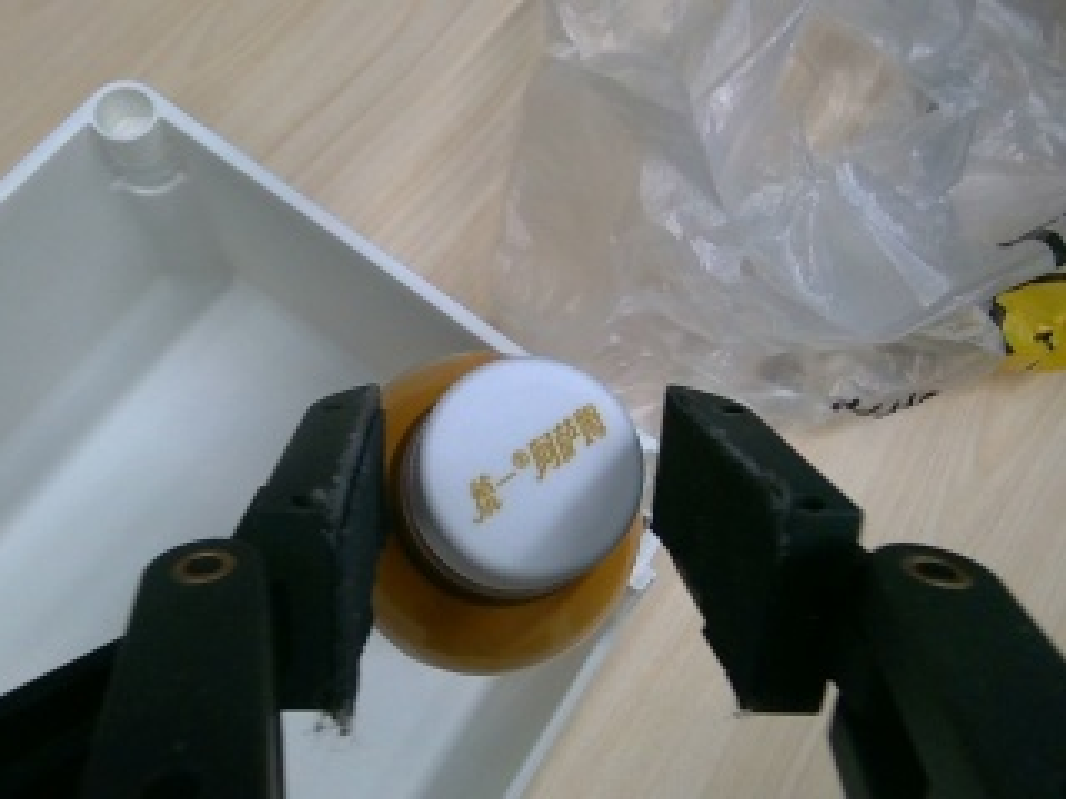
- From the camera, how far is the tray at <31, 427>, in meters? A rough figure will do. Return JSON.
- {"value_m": 0.24}
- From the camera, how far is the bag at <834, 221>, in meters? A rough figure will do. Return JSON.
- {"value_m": 0.22}
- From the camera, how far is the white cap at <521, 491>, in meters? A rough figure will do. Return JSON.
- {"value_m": 0.09}
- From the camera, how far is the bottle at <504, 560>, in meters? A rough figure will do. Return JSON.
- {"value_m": 0.09}
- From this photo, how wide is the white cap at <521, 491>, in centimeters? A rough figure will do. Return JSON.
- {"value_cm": 3}
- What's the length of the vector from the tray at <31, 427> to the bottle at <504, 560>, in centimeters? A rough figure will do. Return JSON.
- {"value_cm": 22}
